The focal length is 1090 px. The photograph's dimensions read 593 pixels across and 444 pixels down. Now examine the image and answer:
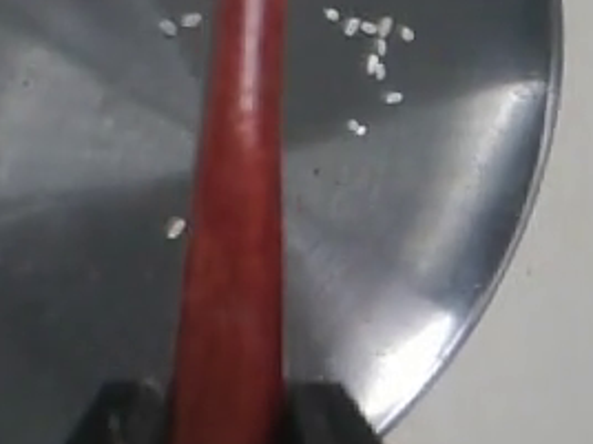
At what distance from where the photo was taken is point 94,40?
0.23 m

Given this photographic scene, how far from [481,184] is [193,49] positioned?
0.11m

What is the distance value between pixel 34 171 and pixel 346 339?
118 mm

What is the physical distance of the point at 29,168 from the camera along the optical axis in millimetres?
232

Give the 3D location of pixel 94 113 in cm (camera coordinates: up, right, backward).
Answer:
(2.4, -4.5, -23.8)

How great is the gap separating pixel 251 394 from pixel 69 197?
0.15 m

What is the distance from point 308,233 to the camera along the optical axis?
0.965 ft

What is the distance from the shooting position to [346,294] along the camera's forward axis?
311 mm

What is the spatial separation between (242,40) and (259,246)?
2.0 centimetres

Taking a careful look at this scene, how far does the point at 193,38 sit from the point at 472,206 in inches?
4.36

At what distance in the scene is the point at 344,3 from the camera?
0.27 metres

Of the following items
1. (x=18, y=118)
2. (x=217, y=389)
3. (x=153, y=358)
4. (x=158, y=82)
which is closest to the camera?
(x=217, y=389)

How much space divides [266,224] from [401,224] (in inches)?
8.27

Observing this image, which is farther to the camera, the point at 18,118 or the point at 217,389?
the point at 18,118

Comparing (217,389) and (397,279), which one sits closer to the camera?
(217,389)

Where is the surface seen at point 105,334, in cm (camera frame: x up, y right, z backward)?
(-2.7, -4.6, -26.2)

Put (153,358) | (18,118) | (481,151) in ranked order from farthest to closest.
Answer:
(481,151), (153,358), (18,118)

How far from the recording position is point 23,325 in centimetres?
24.4

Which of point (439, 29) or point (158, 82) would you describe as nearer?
point (158, 82)

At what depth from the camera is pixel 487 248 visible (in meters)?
0.33

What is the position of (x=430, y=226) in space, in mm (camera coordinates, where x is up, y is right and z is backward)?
(-1, 39, -319)

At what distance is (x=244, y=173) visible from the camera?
106 mm

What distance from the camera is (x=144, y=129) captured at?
0.25 metres
